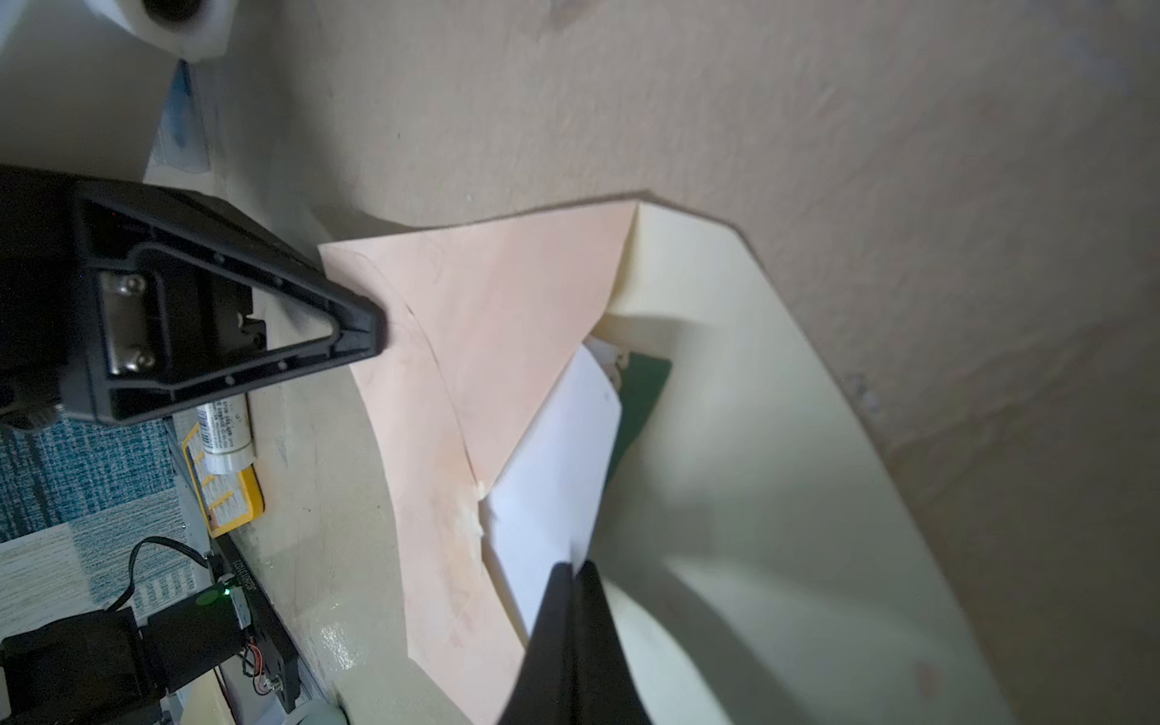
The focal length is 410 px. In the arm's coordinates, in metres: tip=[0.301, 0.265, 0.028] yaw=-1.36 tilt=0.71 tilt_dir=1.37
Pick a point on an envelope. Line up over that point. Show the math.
Envelope: at (493, 295)
Where the gripper would land: (597, 563)
Gap right in the picture ≈ -0.028 m
Gap up in the picture ≈ 0.062 m
Picture right, in the arm's axes = (cos(yaw), sin(yaw)) = (cos(-1.36), sin(-1.36)) = (0.209, -0.978)
Picture up, in the arm's axes = (-sin(yaw), cos(yaw)) = (0.978, 0.209)
Move = gap right × picture right + gap up × picture up = -0.028 × (0.209, -0.978) + 0.062 × (0.978, 0.209) = (0.055, 0.040) m
Goal = tip + move = (0.301, 0.265) + (0.055, 0.040) = (0.356, 0.305) m
Length of the move = √(0.055² + 0.040²) = 0.068 m
Lined up to begin with (within 0.02 m)? 0.068 ≥ 0.02, so no
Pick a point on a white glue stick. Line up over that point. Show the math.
White glue stick: at (227, 436)
Where the gripper would land: (597, 563)
Gap right in the picture ≈ -0.279 m
Gap up in the picture ≈ -0.031 m, ignoring height (the point only appears above the landing spot because of the viewpoint)
Picture right, in the arm's axes = (cos(yaw), sin(yaw)) = (cos(-1.36), sin(-1.36)) = (0.209, -0.978)
Picture up, in the arm's axes = (-sin(yaw), cos(yaw)) = (0.978, 0.209)
Move = gap right × picture right + gap up × picture up = -0.279 × (0.209, -0.978) + (-0.031) × (0.978, 0.209) = (-0.089, 0.266) m
Goal = tip + move = (0.301, 0.265) + (-0.089, 0.266) = (0.212, 0.531) m
Length of the move = √((-0.089)² + 0.266²) = 0.280 m
Lined up to begin with (within 0.02 m)? 0.280 ≥ 0.02, so no
